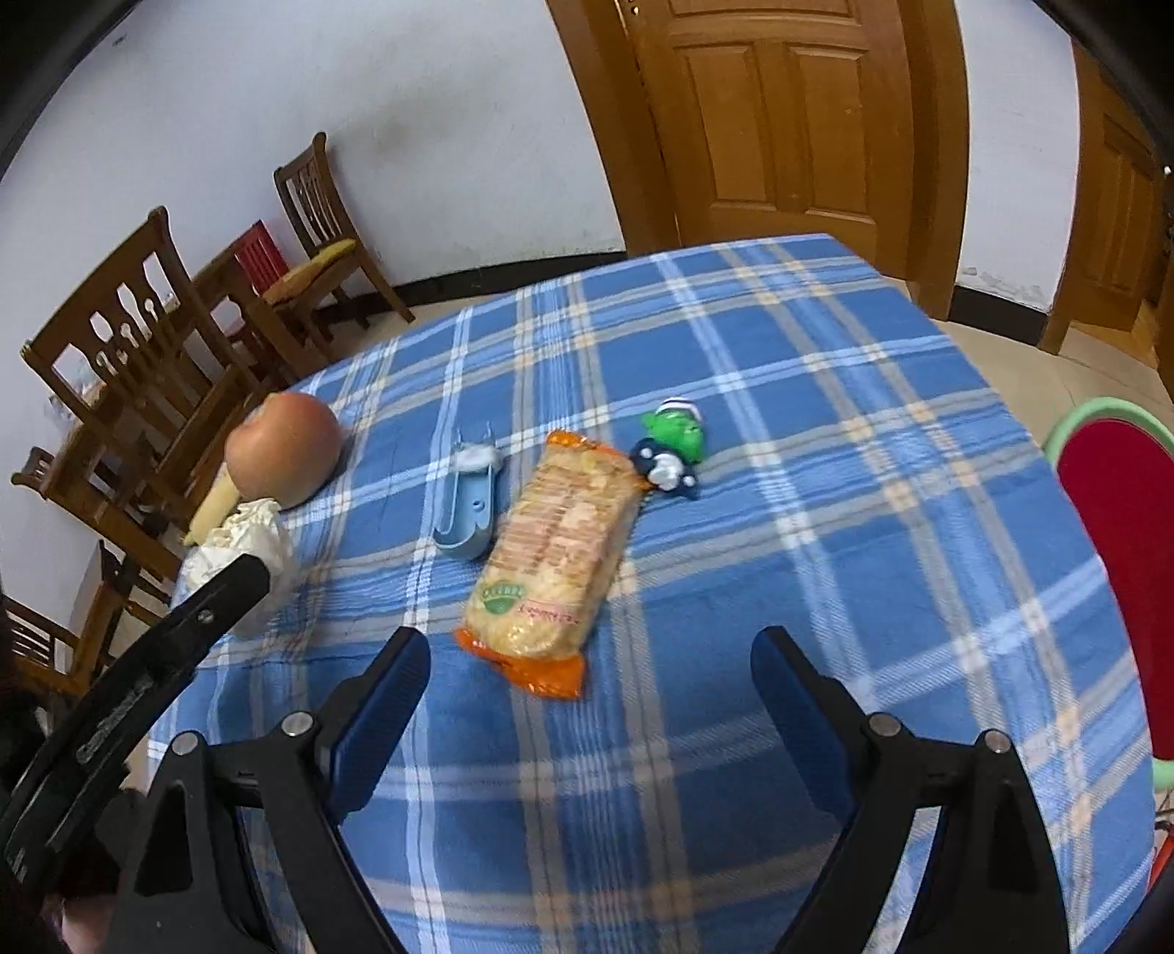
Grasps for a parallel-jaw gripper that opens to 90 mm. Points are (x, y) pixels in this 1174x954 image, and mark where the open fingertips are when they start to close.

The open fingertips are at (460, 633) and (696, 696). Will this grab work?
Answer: No

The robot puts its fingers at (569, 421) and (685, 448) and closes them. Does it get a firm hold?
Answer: No

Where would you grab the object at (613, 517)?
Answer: [[500, 495], [673, 558]]

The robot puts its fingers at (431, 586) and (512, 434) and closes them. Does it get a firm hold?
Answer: Yes

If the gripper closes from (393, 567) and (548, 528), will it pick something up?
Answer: No

